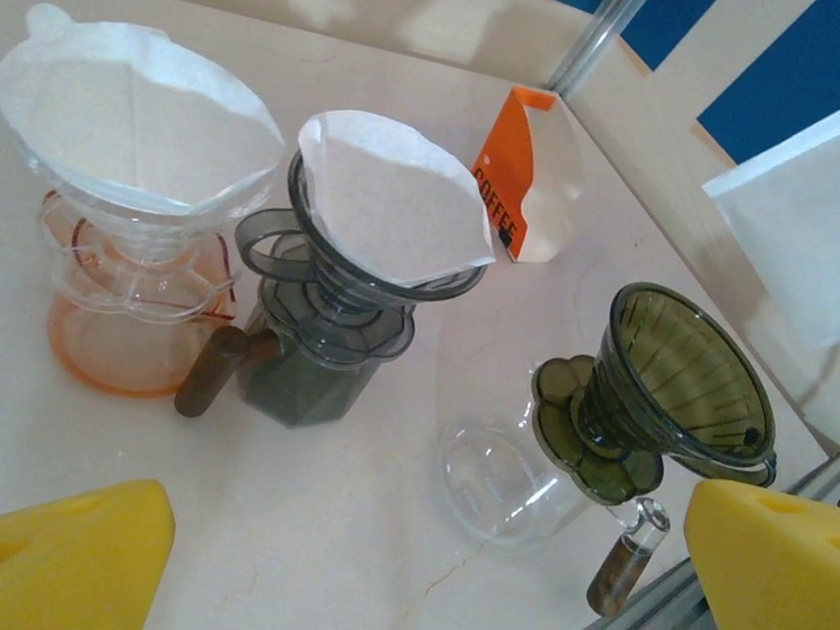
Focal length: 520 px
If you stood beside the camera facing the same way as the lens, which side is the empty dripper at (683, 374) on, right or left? Right.
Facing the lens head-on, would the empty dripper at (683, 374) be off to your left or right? Left.
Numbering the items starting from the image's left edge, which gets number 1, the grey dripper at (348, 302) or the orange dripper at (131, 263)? The orange dripper.
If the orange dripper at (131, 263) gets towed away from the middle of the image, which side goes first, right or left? Left.
